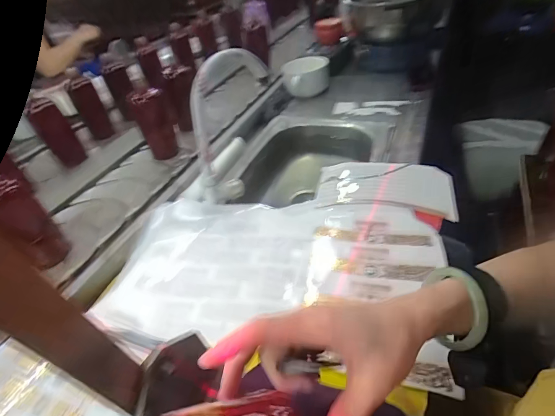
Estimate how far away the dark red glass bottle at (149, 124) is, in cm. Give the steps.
Opposite edges: (142, 89), (167, 159)
Actual size: about 18.1 cm
Size in the image = sqrt((167 - 142)^2 + (159 - 89)^2) = 74 px
Focal length: about 310 px
Distance from the camera = focal length * actual size / size in the image = 310 * 18.1 / 74 = 75.8 cm
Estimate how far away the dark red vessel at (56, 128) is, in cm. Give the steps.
Opposite edges: (30, 98), (81, 163)
Actual size: about 20.7 cm
Size in the image = sqrt((81 - 30)^2 + (163 - 98)^2) = 83 px
Distance from the camera = focal length * actual size / size in the image = 310 * 20.7 / 83 = 77.3 cm
